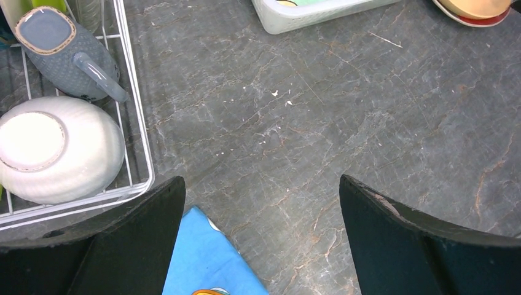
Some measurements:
<question>Given that the dish rack at (33, 213) won't move, must the blue cloth at (209, 267) go left or right to reach it?</question>
<answer>left</answer>
<question>Horizontally in the image, is the blue cloth at (209, 267) on the left or the right of the white bowl at (62, 142)?</question>
<answer>right</answer>
<question>Is the width of the grey mug greater than 4 inches? Write 1 for yes and 0 for no.</question>
<answer>0</answer>
<question>which direction does the blue cloth at (209, 267) need to be dragged to reach the grey mug, right or left?</question>
<answer>left</answer>
<question>Regarding the picture, is the white bowl at (62, 142) down or up from the blue cloth at (209, 267)?</question>
<answer>up</answer>
<question>Looking from the dish rack at (33, 213) in the image, is the white bowl at (62, 142) up or down?</question>
<answer>up</answer>
